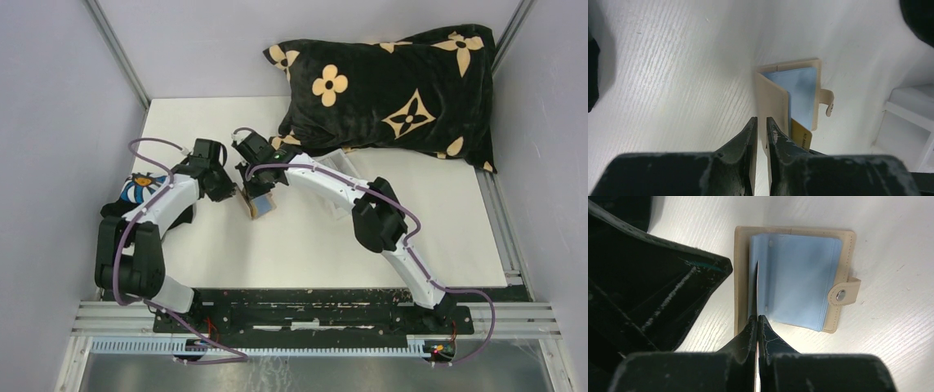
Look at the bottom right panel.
From this vantage point, how far off is the blue sleeves at <798, 279> (metres)? Digits only.
Answer:
0.187
What's the camera depth reading for the thin sheet at <756, 287> (metres)? Digits only.
Answer:
0.170
How much farther than the surface at <891, 286> is the surface at <805, 331> from the camera (metres)? Digits only.
Answer:
0.040
Tell me the distance from the viewpoint to the surface at <869, 391>. Report lengths in metres. Digits only.
Answer:
0.029
Find the distance between the surface at <805, 331> and the blue sleeves at <798, 279>. Report lengths in metres. Digits only.
Answer:
0.065
